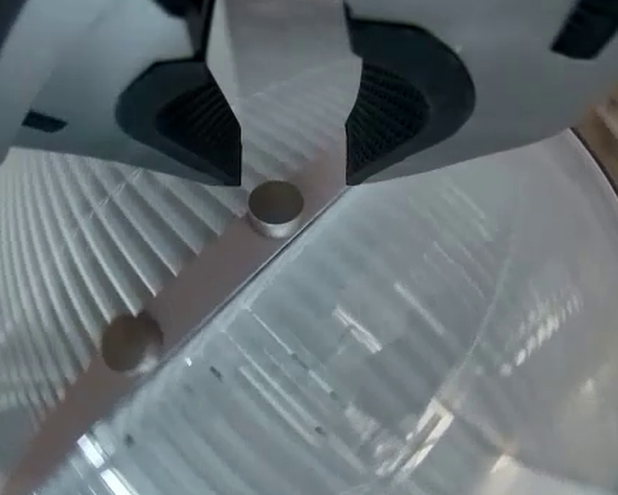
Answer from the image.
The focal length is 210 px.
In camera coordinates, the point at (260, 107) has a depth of 211 mm.
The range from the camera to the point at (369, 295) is 138 mm.
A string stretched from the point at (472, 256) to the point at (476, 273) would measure 15 mm.
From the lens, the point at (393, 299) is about 137 mm away.
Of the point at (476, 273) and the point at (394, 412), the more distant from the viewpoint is the point at (476, 273).
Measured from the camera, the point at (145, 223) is 155 mm away.
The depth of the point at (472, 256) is 156 mm.
